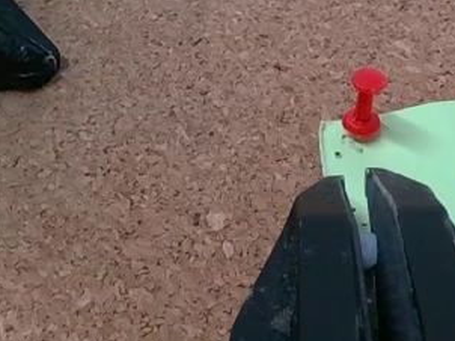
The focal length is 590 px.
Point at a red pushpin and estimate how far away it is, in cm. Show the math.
Pixel: (362, 103)
Endpoints: (358, 139), (370, 66)
Size in pixels = sqrt((370 - 358)**2 + (139 - 66)**2) = 74 px
Actual size ~ 1.5 cm
Depth = focal length * actual size / size in pixels = 590 * 1.5 / 74 = 12.0 cm
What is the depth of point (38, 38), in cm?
14.4
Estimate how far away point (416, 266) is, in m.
0.073
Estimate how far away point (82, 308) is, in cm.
10.2
